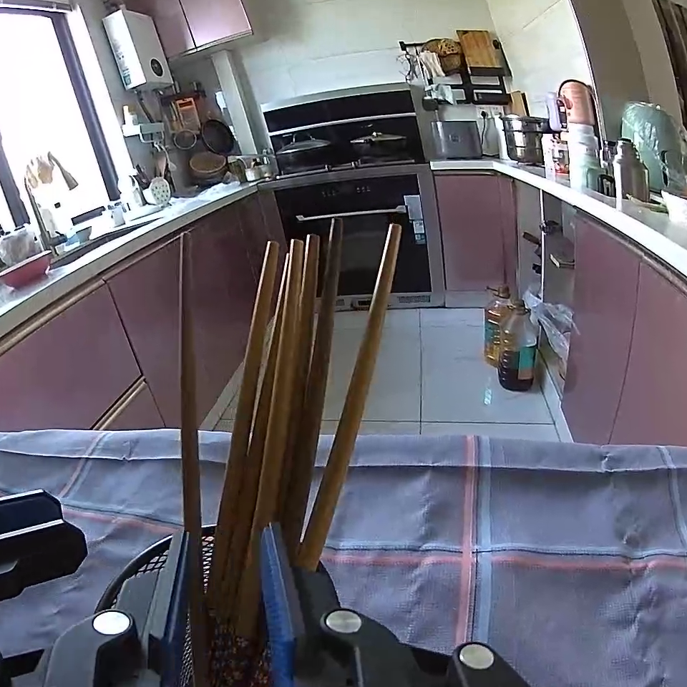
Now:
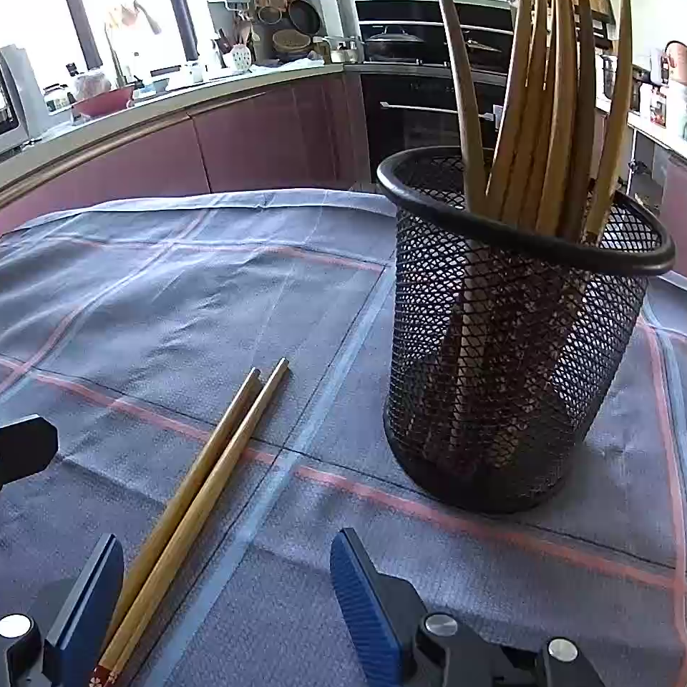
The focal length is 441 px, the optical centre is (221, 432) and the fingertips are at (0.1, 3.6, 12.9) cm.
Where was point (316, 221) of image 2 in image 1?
[167, 479]
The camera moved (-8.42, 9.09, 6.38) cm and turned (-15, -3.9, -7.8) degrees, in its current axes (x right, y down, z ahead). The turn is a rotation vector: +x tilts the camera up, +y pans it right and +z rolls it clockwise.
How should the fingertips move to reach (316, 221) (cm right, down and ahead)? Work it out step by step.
In image 1: (167, 479)
Lens distortion: too large to triangulate
Depth by eye: about 27.9 cm
Right of the camera: about 6.7 cm
Down from the camera: about -14.9 cm
Offset = (right, down, depth) - fingertips = (6.7, -14.9, 27.9) - (0.1, 3.6, 12.9) = (6.6, -18.5, 15.0) cm
Between the fingers? no
